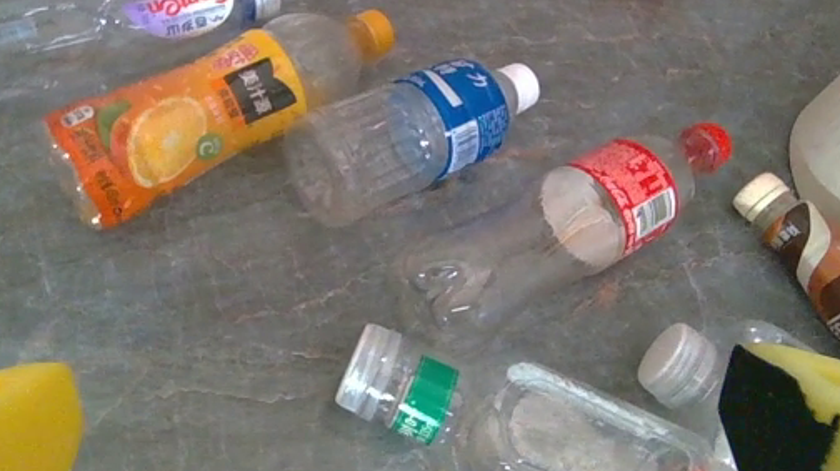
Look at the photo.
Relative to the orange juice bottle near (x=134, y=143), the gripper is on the right.
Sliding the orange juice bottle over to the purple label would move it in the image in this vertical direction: up.
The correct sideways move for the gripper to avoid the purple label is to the right.
